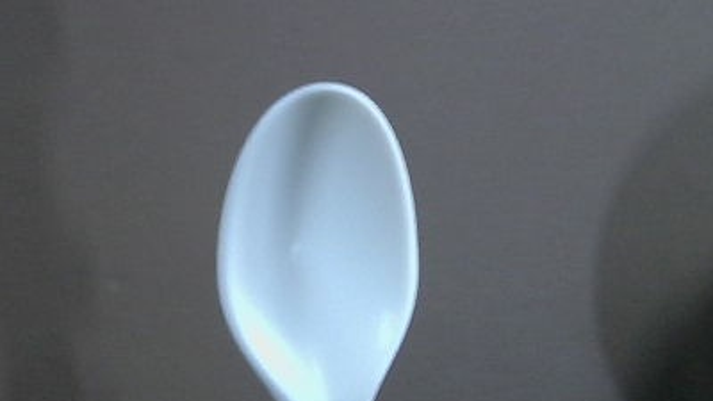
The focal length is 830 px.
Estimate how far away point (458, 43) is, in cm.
25.8
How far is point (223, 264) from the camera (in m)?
0.147
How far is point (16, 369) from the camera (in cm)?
24.1
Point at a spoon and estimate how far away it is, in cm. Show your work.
Pixel: (316, 223)
Edge pixels: (229, 326), (407, 326)
Span in pixels = 407 − 229 = 178 px
Physical span ≈ 3.2 cm
Depth = focal length × physical span ÷ span in pixels = 830 × 3.2 ÷ 178 = 14.9 cm
